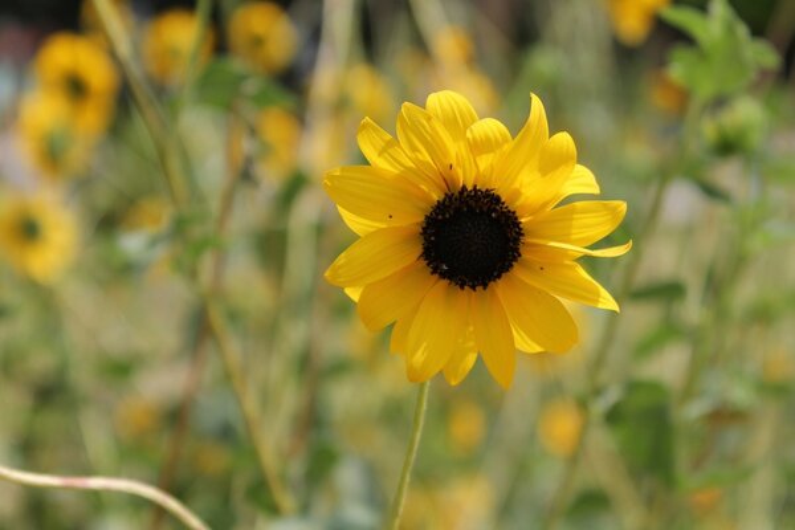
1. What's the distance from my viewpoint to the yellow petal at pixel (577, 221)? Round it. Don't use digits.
twelve inches
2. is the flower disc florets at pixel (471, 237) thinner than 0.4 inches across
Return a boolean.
false
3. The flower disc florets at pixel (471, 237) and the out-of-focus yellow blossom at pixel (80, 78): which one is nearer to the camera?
the flower disc florets
